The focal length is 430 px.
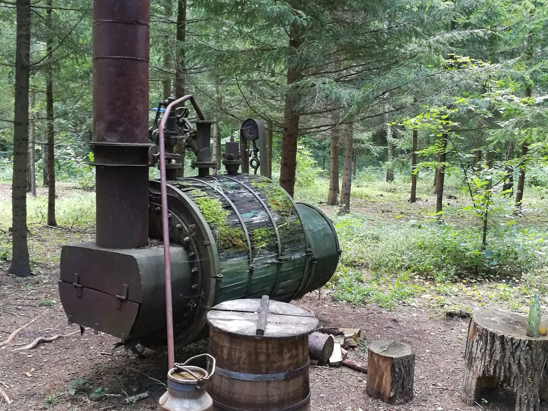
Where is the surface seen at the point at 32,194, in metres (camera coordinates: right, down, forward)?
(-8.84, -0.40, 15.93)

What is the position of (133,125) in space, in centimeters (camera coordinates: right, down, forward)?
(-119, -68, 370)

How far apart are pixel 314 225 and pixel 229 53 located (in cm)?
351

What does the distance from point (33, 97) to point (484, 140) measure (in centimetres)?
1394

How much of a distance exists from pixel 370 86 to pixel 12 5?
5.88 m

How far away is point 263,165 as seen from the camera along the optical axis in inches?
218

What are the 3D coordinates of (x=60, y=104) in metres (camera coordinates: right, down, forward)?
(-8.56, -4.04, 17.44)

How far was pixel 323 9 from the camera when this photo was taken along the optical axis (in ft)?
23.8

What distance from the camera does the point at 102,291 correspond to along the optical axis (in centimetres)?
371

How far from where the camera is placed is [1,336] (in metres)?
4.97

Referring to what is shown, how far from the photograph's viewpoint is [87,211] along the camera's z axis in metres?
12.2

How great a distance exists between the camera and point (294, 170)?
762cm

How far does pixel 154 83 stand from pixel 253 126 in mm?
5198

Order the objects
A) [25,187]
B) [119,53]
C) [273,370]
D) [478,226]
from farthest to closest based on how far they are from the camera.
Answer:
1. [478,226]
2. [25,187]
3. [119,53]
4. [273,370]

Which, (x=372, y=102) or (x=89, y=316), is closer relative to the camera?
(x=89, y=316)

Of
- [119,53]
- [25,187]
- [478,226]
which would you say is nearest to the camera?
[119,53]

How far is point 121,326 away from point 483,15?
11775 mm

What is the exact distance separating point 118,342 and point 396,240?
6.54 metres

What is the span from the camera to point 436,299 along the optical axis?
21.8 feet

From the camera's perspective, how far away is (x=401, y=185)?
78.6ft

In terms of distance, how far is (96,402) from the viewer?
3.74 meters

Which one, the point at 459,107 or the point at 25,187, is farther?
the point at 459,107

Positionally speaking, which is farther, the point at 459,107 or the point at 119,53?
the point at 459,107
